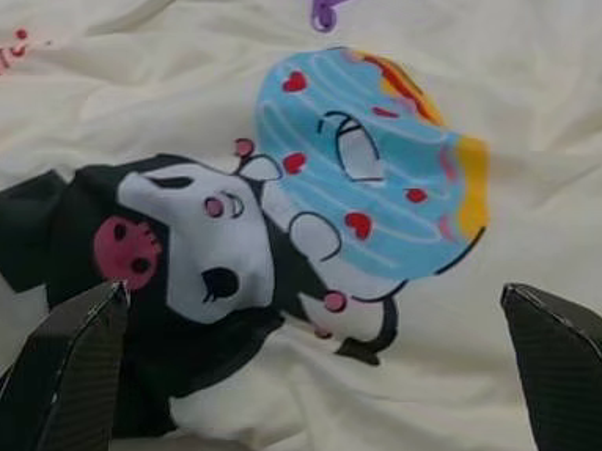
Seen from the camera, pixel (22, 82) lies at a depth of 0.38 metres.
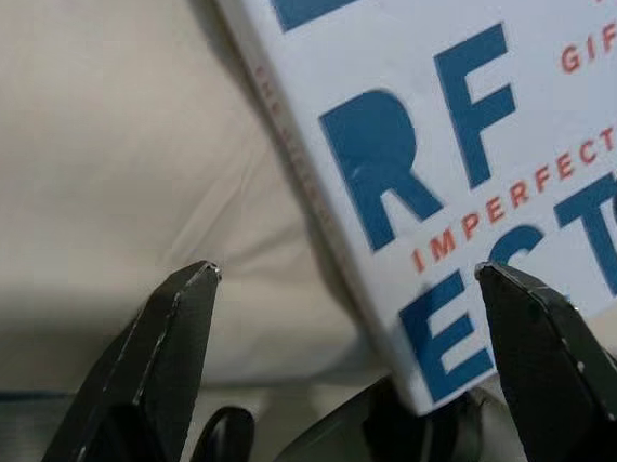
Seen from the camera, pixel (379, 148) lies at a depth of 0.10 metres.
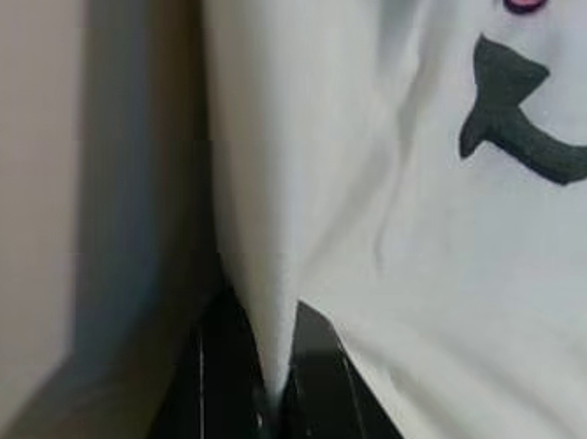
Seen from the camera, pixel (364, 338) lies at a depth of 0.12 metres.
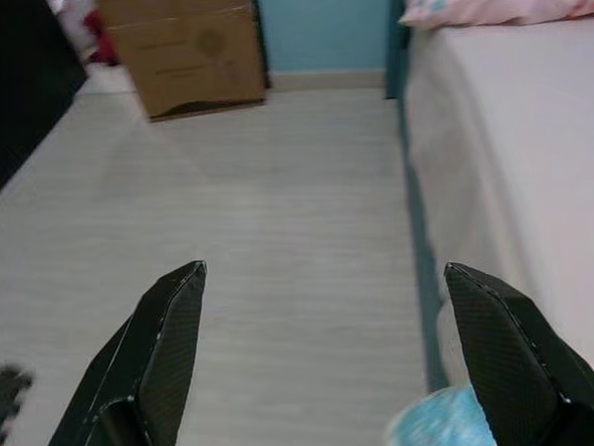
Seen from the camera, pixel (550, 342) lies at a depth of 0.08 metres.
